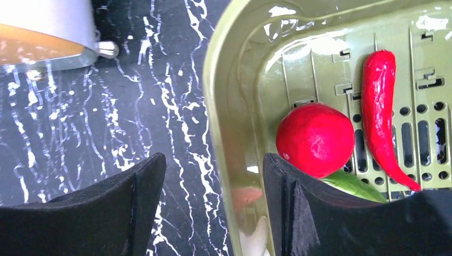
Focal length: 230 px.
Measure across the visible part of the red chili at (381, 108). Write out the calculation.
Real size: about 14.0 cm
Edges: (371, 54), (396, 181)
Size in the image = sqrt((396 - 371)^2 + (181 - 54)^2) = 129 px
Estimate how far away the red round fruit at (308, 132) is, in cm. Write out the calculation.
Real size: about 7.1 cm
Edges: (285, 117), (348, 159)
Size in the image = sqrt((348 - 285)^2 + (159 - 117)^2) = 76 px
Distance = focal length * real size / size in the image = 230 * 7.1 / 76 = 21.5 cm
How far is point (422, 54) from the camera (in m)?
0.235
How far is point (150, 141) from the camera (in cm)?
34.7
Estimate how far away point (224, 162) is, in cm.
14.7
